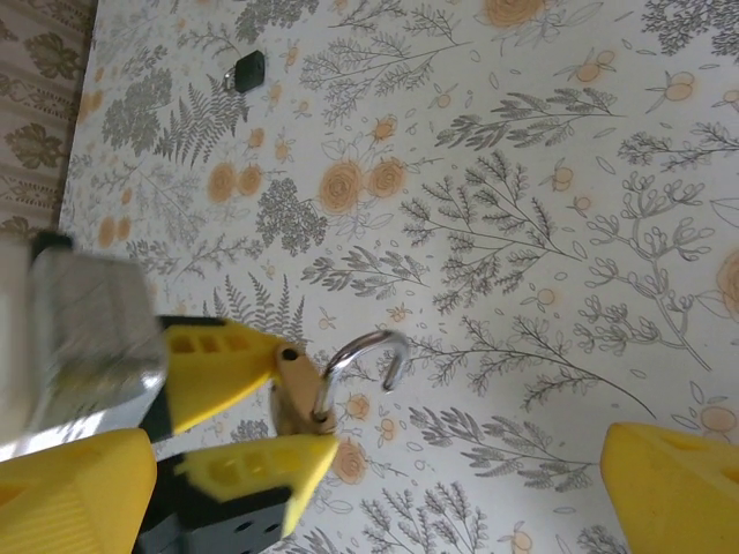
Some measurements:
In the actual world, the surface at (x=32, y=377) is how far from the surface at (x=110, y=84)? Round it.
64 centimetres
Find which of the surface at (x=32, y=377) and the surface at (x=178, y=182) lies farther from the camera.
the surface at (x=178, y=182)
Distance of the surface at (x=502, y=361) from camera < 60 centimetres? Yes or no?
yes
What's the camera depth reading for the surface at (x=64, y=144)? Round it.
70 centimetres
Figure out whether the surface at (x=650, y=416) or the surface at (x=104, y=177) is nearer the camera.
the surface at (x=650, y=416)
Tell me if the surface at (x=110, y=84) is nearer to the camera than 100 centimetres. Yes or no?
yes
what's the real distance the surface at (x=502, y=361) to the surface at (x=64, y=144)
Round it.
75 centimetres
